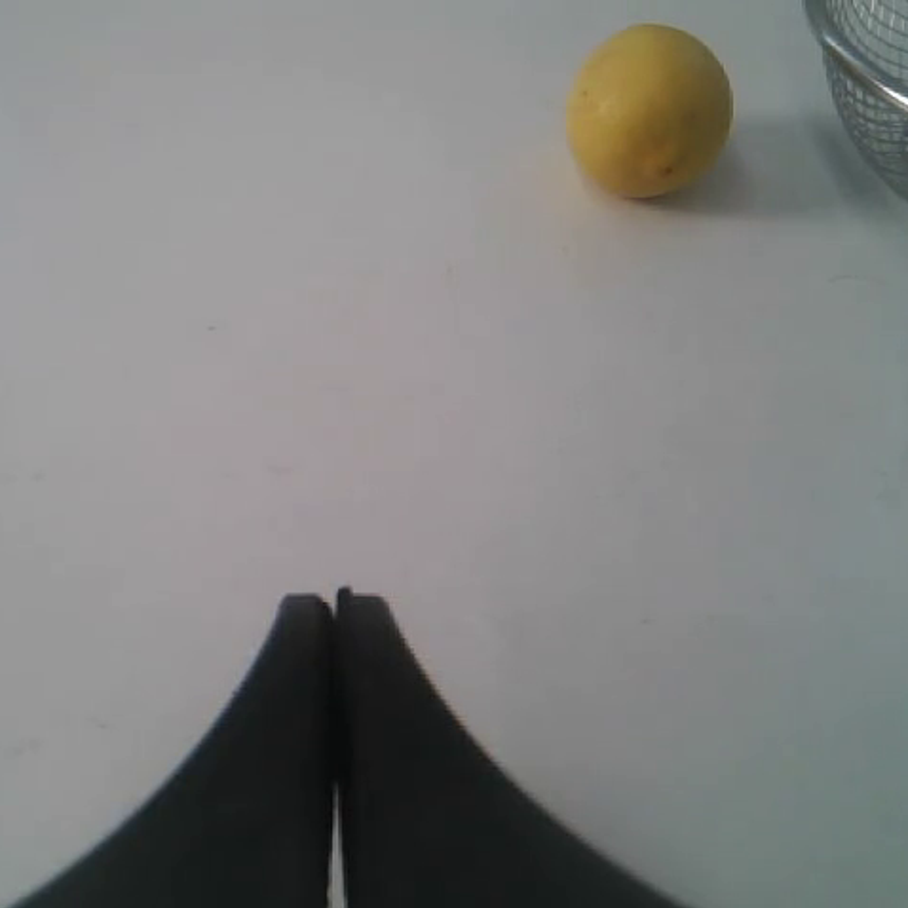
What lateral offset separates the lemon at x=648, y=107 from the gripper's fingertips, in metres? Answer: right 0.108 meters
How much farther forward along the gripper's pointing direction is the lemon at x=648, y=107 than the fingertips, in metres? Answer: approximately 0.230 meters
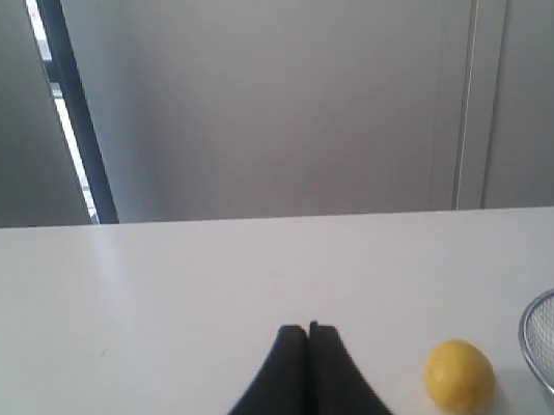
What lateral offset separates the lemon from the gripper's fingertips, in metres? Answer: right 0.123 meters
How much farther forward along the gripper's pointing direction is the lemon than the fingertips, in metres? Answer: approximately 0.234 meters
